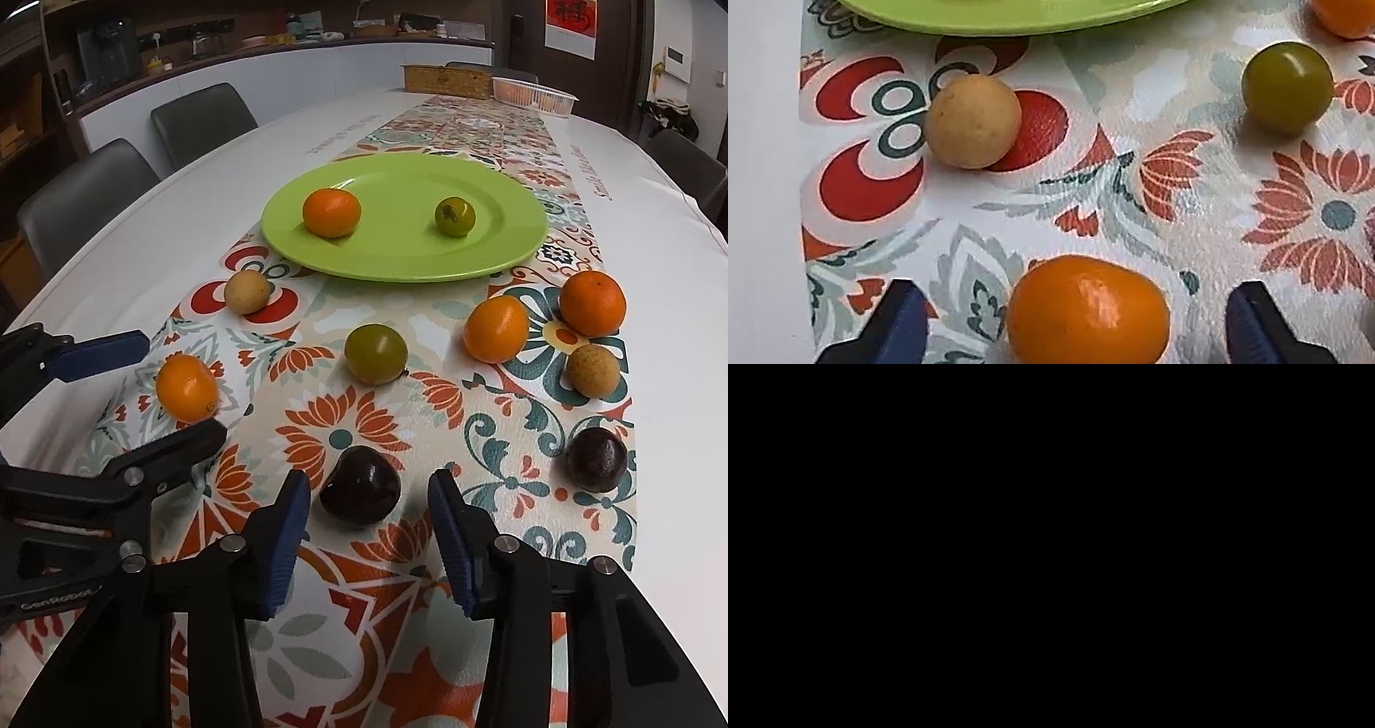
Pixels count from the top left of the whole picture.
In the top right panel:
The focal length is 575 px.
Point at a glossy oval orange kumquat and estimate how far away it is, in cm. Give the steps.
Position in the image: (1088, 324)
Endpoints: (1008, 303), (1165, 350)
Size in pixels = √((1165 - 1008)² + (350 - 303)²) = 164 px
Actual size ≈ 3.5 cm
Depth = focal length · actual size / size in pixels = 575 · 3.5 / 164 = 12.3 cm
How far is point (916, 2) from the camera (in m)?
0.204
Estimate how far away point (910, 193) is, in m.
0.170
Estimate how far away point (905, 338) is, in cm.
10.4
